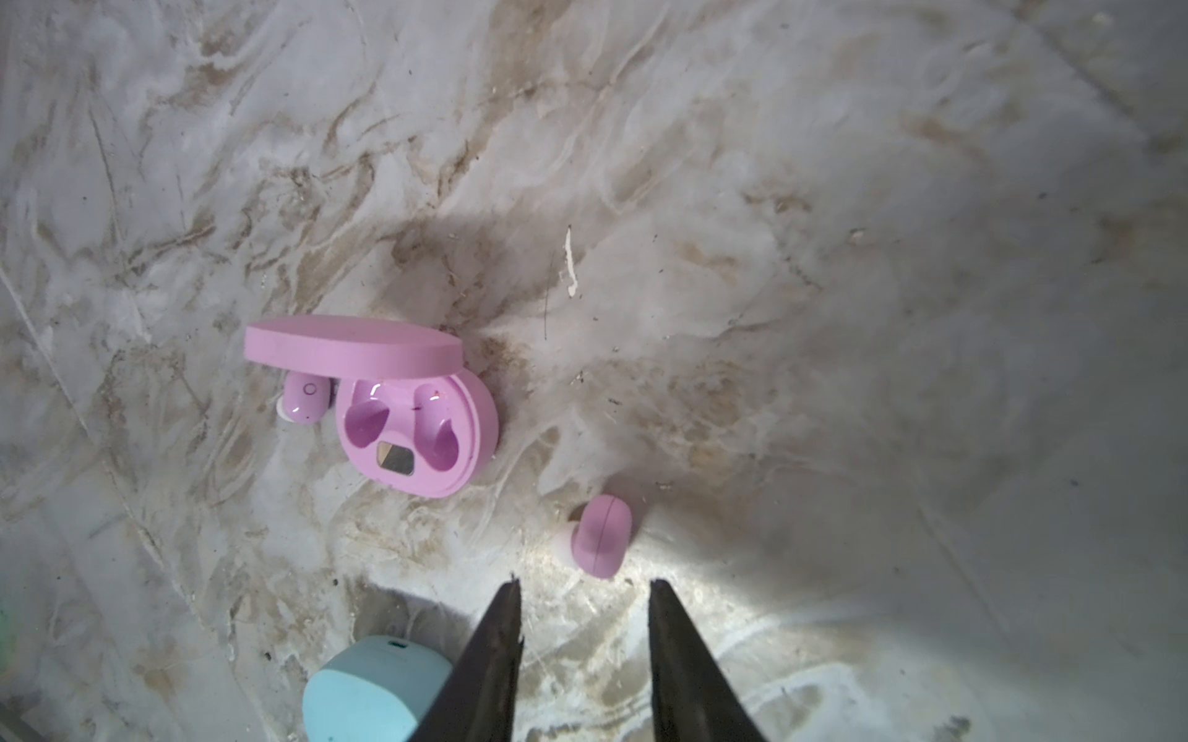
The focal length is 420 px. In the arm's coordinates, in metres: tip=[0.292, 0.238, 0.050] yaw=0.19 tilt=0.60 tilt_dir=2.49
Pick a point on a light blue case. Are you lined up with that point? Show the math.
Light blue case: pixel (369, 697)
Going straight down, the gripper lands at: (610, 563)
Error right in the picture ≈ -0.079 m
Error up in the picture ≈ -0.051 m
Picture right, in the arm's axes = (cos(yaw), sin(yaw)) = (cos(0.19), sin(0.19)) = (0.982, 0.189)
Picture up, in the arm's axes = (-sin(yaw), cos(yaw)) = (-0.189, 0.982)
Move = error right × picture right + error up × picture up = -0.079 × (0.982, 0.189) + (-0.051) × (-0.189, 0.982) = (-0.068, -0.065) m
Goal = tip + move = (0.292, 0.238) + (-0.068, -0.065) = (0.224, 0.173) m
Distance to move = √((-0.068)² + (-0.065)²) = 0.094 m
Lined up (within 0.02 m)? 0.094 ≥ 0.02, so no
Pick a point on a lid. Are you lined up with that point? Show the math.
Lid: pixel (315, 344)
Going straight down, the gripper lands at: (610, 563)
Error right in the picture ≈ -0.055 m
Error up in the picture ≈ 0.055 m
Picture right, in the arm's axes = (cos(yaw), sin(yaw)) = (cos(0.19), sin(0.19)) = (0.982, 0.189)
Picture up, in the arm's axes = (-sin(yaw), cos(yaw)) = (-0.189, 0.982)
Move = error right × picture right + error up × picture up = -0.055 × (0.982, 0.189) + 0.055 × (-0.189, 0.982) = (-0.064, 0.044) m
Goal = tip + move = (0.292, 0.238) + (-0.064, 0.044) = (0.228, 0.282) m
Distance to move = √((-0.064)² + 0.044²) = 0.078 m
Lined up (within 0.02 m)? 0.078 ≥ 0.02, so no
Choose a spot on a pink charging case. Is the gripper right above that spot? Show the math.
Pink charging case: pixel (414, 408)
Going straight down, the gripper lands at: (610, 563)
Error right in the picture ≈ -0.063 m
Error up in the picture ≈ 0.038 m
Picture right, in the arm's axes = (cos(yaw), sin(yaw)) = (cos(0.19), sin(0.19)) = (0.982, 0.189)
Picture up, in the arm's axes = (-sin(yaw), cos(yaw)) = (-0.189, 0.982)
Move = error right × picture right + error up × picture up = -0.063 × (0.982, 0.189) + 0.038 × (-0.189, 0.982) = (-0.069, 0.025) m
Goal = tip + move = (0.292, 0.238) + (-0.069, 0.025) = (0.223, 0.263) m
Distance to move = √((-0.069)² + 0.025²) = 0.073 m
Lined up (within 0.02 m)? 0.073 ≥ 0.02, so no
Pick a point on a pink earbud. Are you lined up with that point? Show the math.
Pink earbud: pixel (302, 403)
Going straight down, the gripper lands at: (610, 563)
Error right in the picture ≈ -0.121 m
Error up in the picture ≈ 0.036 m
Picture right, in the arm's axes = (cos(yaw), sin(yaw)) = (cos(0.19), sin(0.19)) = (0.982, 0.189)
Picture up, in the arm's axes = (-sin(yaw), cos(yaw)) = (-0.189, 0.982)
Move = error right × picture right + error up × picture up = -0.121 × (0.982, 0.189) + 0.036 × (-0.189, 0.982) = (-0.126, 0.012) m
Goal = tip + move = (0.292, 0.238) + (-0.126, 0.012) = (0.166, 0.250) m
Distance to move = √((-0.126)² + 0.012²) = 0.127 m
Lined up (within 0.02 m)? 0.127 ≥ 0.02, so no
